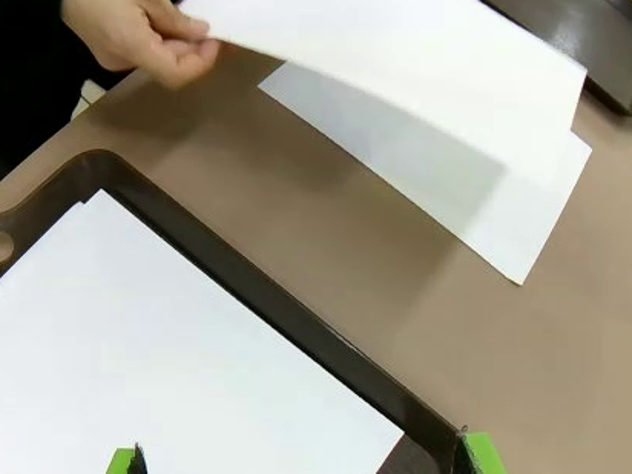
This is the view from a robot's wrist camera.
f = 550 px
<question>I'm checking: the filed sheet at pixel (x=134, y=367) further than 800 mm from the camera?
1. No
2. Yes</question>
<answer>1</answer>
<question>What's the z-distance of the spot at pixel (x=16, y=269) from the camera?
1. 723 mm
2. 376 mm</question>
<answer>2</answer>
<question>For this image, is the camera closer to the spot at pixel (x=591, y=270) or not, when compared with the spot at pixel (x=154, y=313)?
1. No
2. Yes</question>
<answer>1</answer>
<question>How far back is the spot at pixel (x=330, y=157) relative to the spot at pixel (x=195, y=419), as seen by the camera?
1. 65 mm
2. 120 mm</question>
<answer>2</answer>
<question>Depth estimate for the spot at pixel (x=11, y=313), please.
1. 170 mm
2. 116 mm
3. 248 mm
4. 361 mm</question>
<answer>4</answer>
